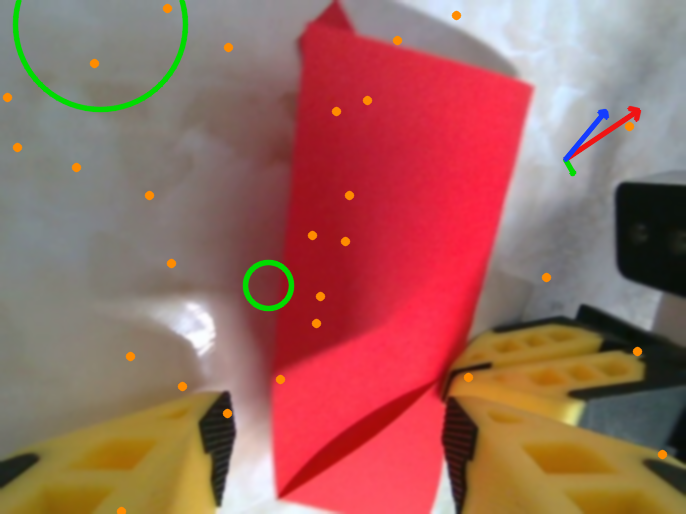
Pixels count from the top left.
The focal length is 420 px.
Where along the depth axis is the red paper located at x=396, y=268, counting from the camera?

About 122 mm

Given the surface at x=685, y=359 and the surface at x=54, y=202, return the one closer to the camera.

The surface at x=54, y=202

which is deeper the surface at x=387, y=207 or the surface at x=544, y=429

The surface at x=387, y=207

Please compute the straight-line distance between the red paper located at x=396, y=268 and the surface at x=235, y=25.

About 73 mm

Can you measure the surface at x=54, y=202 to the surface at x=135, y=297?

About 23 mm

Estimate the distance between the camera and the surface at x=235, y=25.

About 77 mm

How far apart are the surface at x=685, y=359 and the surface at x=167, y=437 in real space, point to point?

About 158 mm

